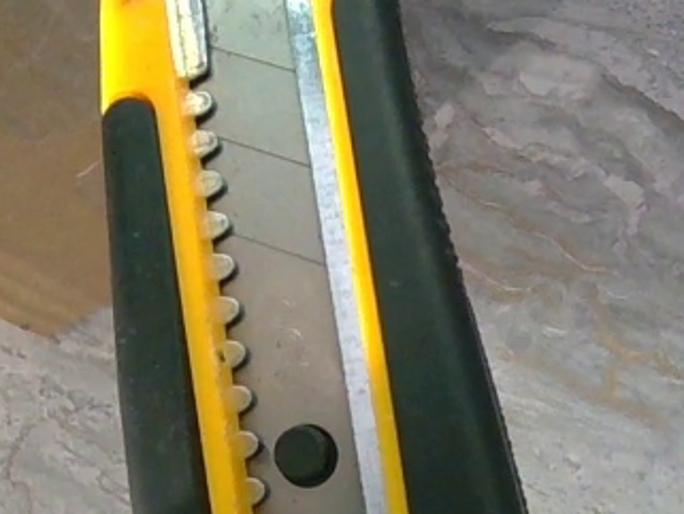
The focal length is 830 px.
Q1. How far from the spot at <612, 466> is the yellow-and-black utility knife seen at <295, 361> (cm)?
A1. I'd say 17.9 cm.

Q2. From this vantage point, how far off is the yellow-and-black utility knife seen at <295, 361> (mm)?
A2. The camera is 75 mm from the yellow-and-black utility knife seen at <295, 361>.

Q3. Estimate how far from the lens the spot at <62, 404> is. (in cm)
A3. Its depth is about 24.9 cm.

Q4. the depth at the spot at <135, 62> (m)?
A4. The camera is 0.083 m from the spot at <135, 62>.

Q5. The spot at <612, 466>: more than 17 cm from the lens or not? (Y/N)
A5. Y

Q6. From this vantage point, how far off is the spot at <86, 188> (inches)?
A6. Around 7.7 in.

